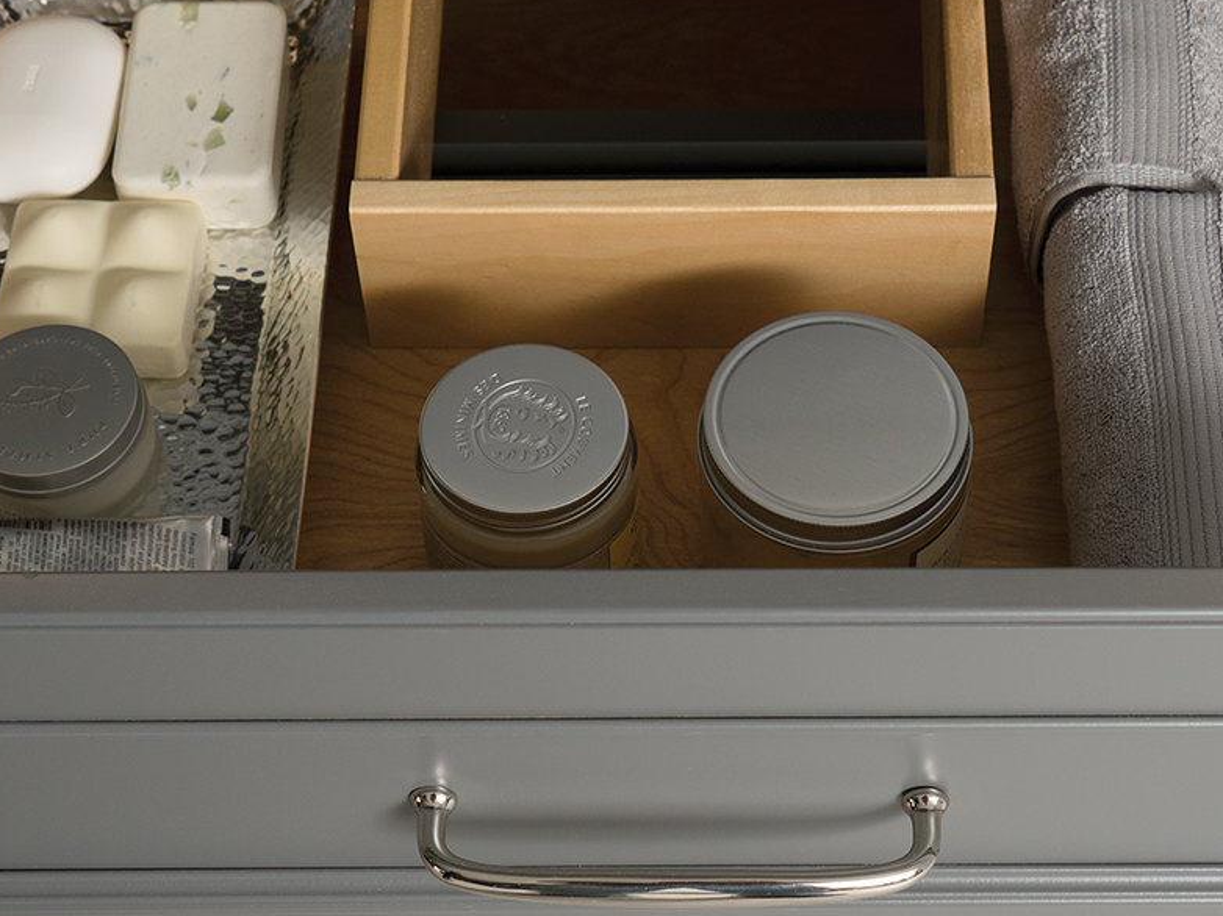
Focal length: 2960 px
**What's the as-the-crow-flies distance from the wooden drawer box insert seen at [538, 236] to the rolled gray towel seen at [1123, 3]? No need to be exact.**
about 21 cm

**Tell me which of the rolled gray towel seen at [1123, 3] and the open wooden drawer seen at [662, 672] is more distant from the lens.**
the rolled gray towel

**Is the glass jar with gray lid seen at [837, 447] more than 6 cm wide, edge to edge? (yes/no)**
yes

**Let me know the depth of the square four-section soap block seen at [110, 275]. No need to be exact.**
about 96 cm

